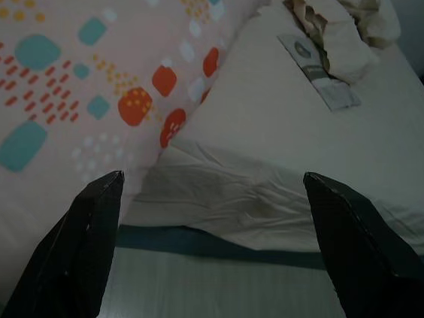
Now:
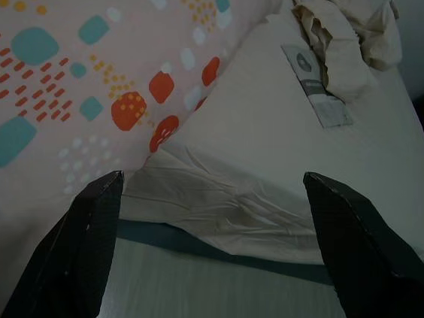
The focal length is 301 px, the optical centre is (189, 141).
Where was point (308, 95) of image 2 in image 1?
[311, 81]
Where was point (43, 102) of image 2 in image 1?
[51, 105]
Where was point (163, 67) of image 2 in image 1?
[164, 61]
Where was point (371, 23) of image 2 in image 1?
[364, 3]
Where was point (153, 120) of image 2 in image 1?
[161, 114]
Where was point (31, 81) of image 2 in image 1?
[38, 86]
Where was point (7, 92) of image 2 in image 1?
[15, 98]
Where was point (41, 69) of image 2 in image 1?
[46, 73]
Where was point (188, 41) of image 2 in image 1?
[185, 34]
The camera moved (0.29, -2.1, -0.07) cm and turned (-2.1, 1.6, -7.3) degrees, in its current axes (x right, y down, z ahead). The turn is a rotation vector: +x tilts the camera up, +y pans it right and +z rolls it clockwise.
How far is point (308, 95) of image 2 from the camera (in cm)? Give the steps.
In image 1: (311, 81)
Lens distortion: small
Without the rotation = (311, 81) rotated by (2.1, -1.6, 7.3) degrees = (309, 86)
Disparity in y = 86 - 95 = -9 px, too small to triangulate
Estimated depth ~ 65.7 cm
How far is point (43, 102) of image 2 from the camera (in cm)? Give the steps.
In image 1: (51, 105)
Lens distortion: small
Without the rotation = (51, 105) rotated by (2.1, -1.6, 7.3) degrees = (46, 75)
Disparity in y = 75 - 102 = -27 px
Pixels from centre = 75 - 141 = -66 px
Depth = (focal length * move down - pixels from centre * move ahead) / disparity = (301 * (-2.1) - (-66) * (-0.07)) / (-27) = (-632.1 - 4.62) / (-27) = -636.72 / (-27) = 23.6 cm
